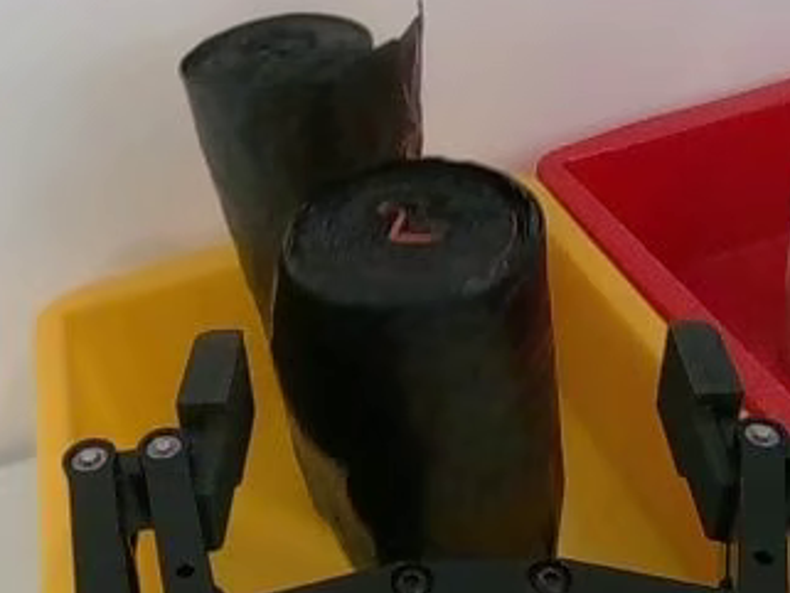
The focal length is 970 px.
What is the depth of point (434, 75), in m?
0.362
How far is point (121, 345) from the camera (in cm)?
34.5
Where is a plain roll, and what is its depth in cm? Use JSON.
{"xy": [286, 102], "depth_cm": 22.6}
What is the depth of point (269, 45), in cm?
24.5
